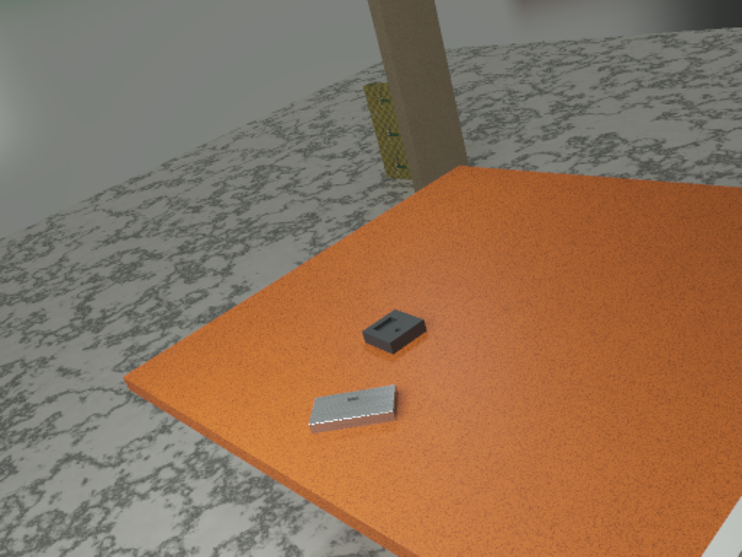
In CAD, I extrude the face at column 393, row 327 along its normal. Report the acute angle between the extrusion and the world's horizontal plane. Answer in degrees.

~85°

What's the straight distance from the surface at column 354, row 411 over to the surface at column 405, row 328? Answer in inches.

~8 inches

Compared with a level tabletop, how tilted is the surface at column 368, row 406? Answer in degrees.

~1°

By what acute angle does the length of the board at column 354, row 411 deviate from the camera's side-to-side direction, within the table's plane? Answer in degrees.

~5°

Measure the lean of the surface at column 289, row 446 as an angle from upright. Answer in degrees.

~90°

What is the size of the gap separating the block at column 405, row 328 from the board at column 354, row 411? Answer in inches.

~4 inches

